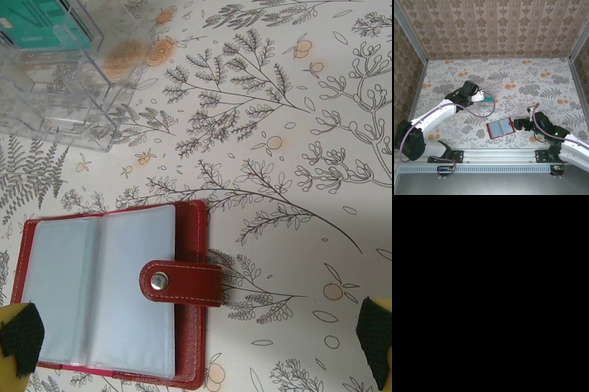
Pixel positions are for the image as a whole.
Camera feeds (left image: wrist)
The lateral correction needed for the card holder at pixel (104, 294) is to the left.
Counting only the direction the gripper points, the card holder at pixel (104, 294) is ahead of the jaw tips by 8.8 centimeters.
